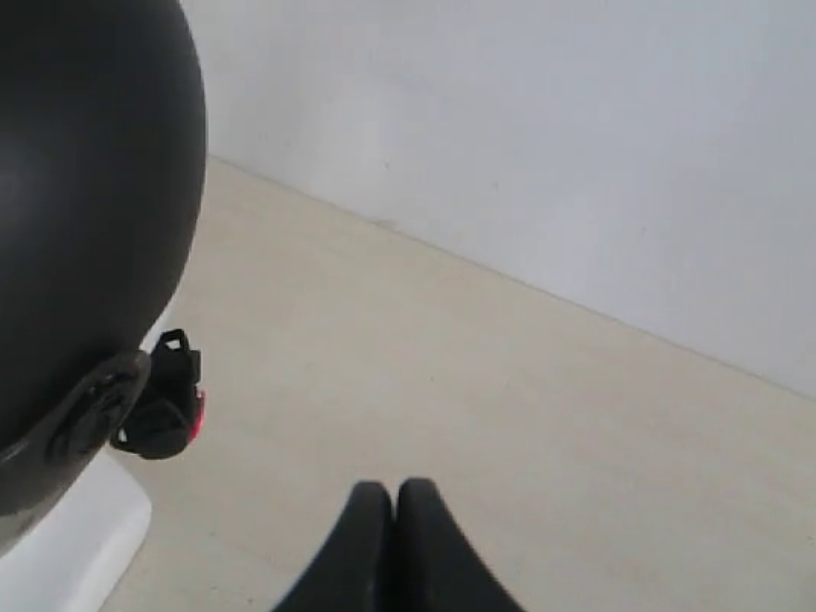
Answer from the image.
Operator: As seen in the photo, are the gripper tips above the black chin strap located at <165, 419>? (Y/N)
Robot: N
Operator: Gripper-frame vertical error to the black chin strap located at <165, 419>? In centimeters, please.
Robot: down 6.8cm
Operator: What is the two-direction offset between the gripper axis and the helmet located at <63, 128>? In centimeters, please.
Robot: left 8.1cm; up 5.4cm
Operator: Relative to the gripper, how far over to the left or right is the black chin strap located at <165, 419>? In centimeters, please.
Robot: left 9.3cm
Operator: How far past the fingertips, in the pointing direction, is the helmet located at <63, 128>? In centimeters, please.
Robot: 9.0cm
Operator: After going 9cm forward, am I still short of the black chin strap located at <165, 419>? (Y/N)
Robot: Y
